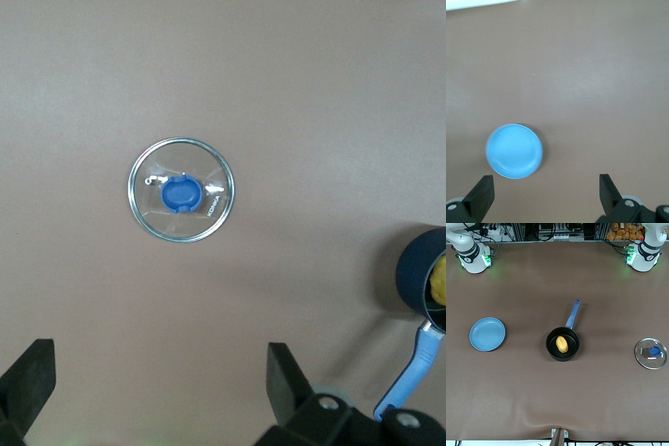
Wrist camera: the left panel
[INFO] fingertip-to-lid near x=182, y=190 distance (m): 0.392
